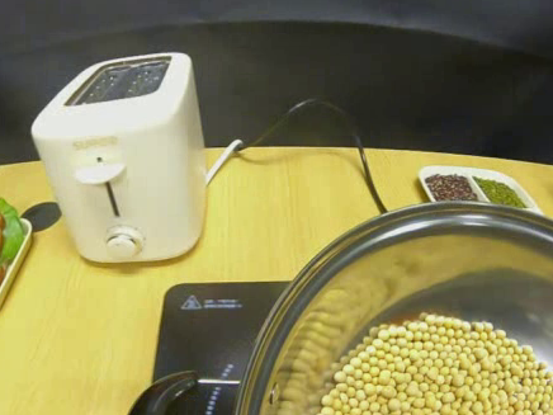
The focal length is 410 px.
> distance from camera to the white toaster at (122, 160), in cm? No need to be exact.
27
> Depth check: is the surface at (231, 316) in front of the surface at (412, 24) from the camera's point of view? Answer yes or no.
Yes.
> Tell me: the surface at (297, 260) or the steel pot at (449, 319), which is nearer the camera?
steel pot at (449, 319)
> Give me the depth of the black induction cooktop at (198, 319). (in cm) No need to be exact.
25
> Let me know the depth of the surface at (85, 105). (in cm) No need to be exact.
28
